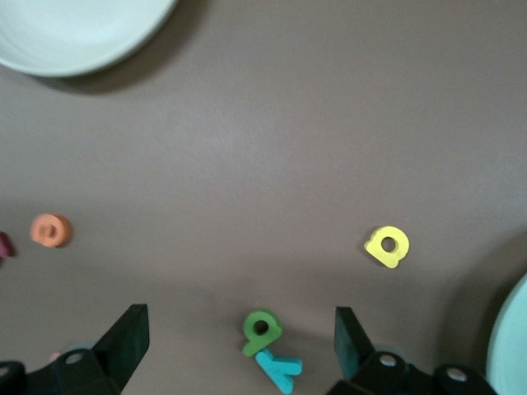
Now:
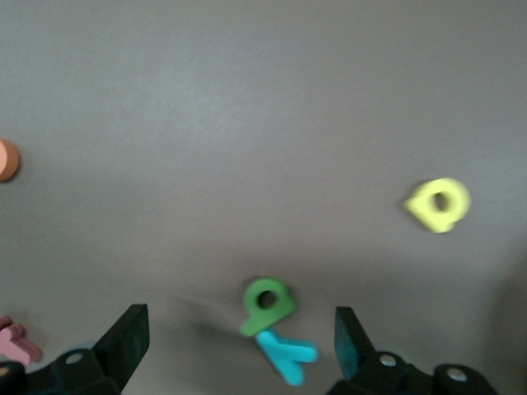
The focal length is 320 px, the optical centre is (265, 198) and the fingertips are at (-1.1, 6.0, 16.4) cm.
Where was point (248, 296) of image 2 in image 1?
[246, 324]
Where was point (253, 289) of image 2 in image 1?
[250, 319]
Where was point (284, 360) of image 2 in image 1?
[278, 374]
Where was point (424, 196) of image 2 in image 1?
[376, 240]
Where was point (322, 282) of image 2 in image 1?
[304, 311]
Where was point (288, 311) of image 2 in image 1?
[279, 335]
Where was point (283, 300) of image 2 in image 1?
[274, 327]
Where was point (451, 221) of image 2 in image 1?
[398, 259]
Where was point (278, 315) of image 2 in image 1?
[271, 339]
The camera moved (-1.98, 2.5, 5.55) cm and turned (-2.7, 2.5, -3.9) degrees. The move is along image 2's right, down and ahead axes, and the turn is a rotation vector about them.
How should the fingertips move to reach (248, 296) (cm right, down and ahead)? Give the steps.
Match in image 1: (246, 324)
Lens distortion: small
With the camera's turn undone = (246, 324) rotated by (2.7, -2.5, 3.9) degrees = (224, 305)
Disparity in x = 224 - 248 = -24 px
Pixels from centre = 224 - 265 = -41 px
Depth = (focal length * move right - pixels from centre * move ahead) / disparity = (320 * (-1.98) - (-41) * 5.55) / (-24) = (-633.6 - (-227.55)) / (-24) = -406.05 / (-24) = 16.9 cm
Right of the camera = (x - centre x) * depth / focal length = (248 - 265) * 16.9 / 320 = -0.9 cm
Down from the camera = (y - centre y) * depth / focal length = (296 - 198) * 16.9 / 320 = 5.2 cm
From the fingertips = (right, down, depth) - fingertips = (-0.9, 5.2, 16.9) - (-1.1, 6.0, 16.4) = (0.2, -0.8, 0.5) cm
Is that point where the fingertips would close? maybe
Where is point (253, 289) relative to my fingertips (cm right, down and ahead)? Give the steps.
Match in image 1: (250, 319)
Lens distortion: small
With the camera's turn undone = (250, 319) rotated by (2.7, -2.5, 3.9) degrees = (229, 301)
Disparity in x = 229 - 253 = -24 px
Pixels from centre = 229 - 265 = -36 px
Depth = (focal length * move right - pixels from centre * move ahead) / disparity = (320 * (-1.98) - (-36) * 5.55) / (-24) = (-633.6 - (-199.8)) / (-24) = -433.8 / (-24) = 18.1 cm
Right of the camera = (x - centre x) * depth / focal length = (253 - 265) * 18.1 / 320 = -0.7 cm
Down from the camera = (y - centre y) * depth / focal length = (289 - 198) * 18.1 / 320 = 5.1 cm
From the fingertips = (right, down, depth) - fingertips = (-0.7, 5.1, 18.1) - (-1.1, 6.0, 16.4) = (0.4, -0.9, 1.7) cm
Is that point where the fingertips would close? no
